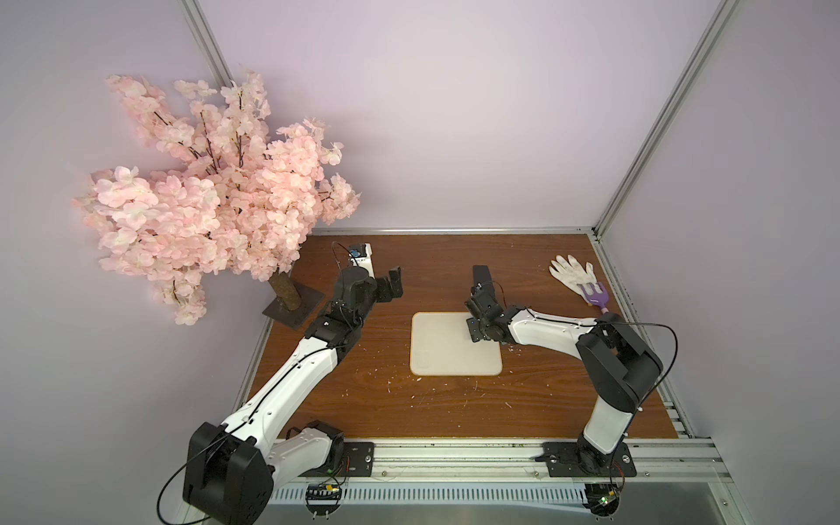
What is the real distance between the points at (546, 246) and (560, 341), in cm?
70.8
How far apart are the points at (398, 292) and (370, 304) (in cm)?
8.6
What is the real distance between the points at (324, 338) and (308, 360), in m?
0.049
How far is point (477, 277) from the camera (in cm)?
109.8
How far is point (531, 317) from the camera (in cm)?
64.0
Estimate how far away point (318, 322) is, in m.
0.584
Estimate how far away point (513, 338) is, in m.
0.671
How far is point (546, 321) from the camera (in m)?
0.600
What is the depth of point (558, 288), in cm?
107.9
